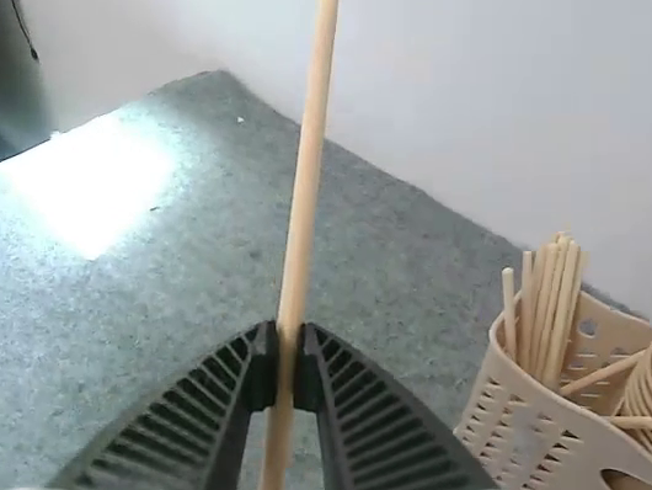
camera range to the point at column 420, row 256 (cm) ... 55
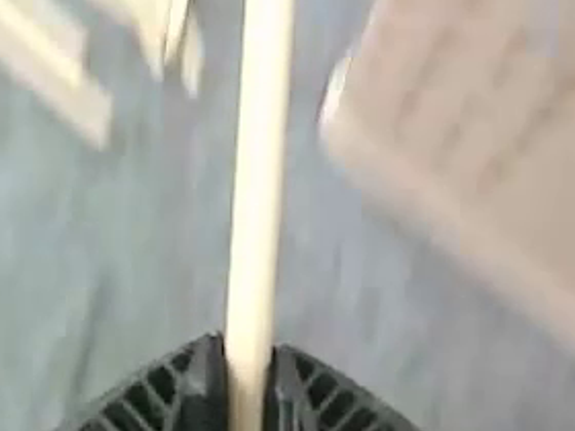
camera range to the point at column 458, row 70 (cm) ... 25
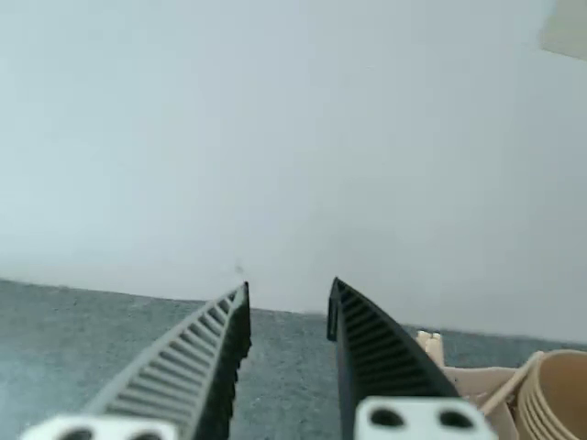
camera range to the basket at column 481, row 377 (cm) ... 31
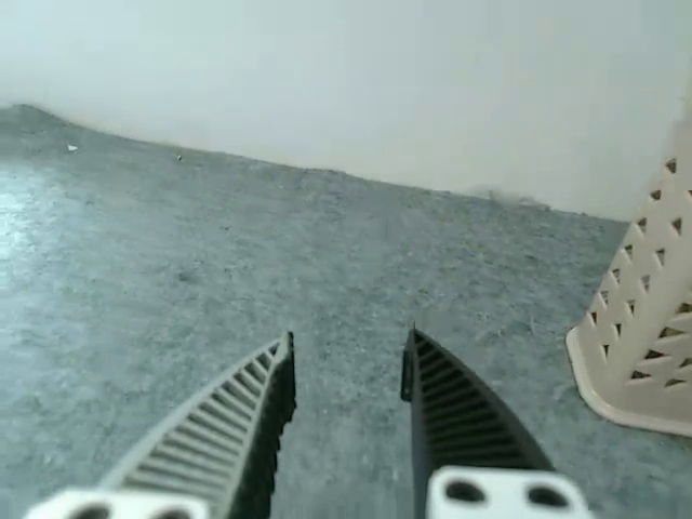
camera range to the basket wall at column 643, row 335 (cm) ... 24
